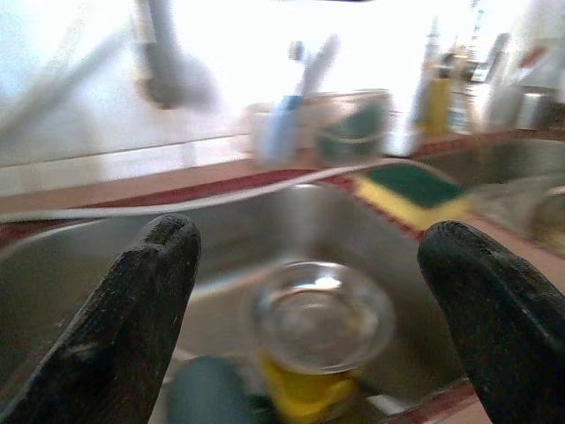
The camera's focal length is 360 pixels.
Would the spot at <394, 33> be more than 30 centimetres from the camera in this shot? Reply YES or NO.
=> YES.
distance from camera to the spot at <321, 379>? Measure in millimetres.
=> That's 321 millimetres.
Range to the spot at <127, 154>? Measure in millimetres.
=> I'd say 450 millimetres.
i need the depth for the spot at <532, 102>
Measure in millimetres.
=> Depth: 639 millimetres.
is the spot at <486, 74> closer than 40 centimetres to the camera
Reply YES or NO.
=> NO.
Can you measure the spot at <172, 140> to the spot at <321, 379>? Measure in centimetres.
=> Straight line: 33.9 centimetres.
